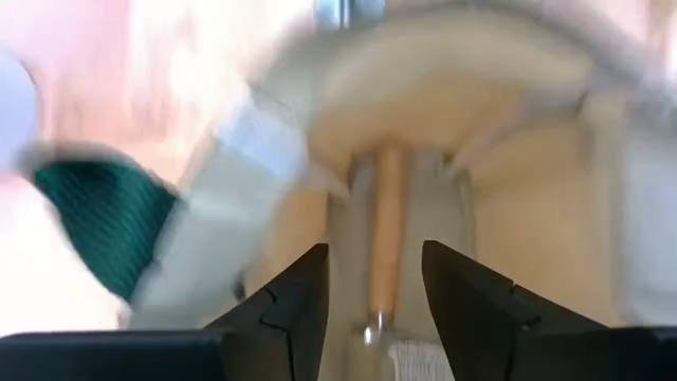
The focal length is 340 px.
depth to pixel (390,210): 20 cm
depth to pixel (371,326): 20 cm
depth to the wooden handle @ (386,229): 20 cm
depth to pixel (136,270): 7 cm
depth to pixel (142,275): 7 cm
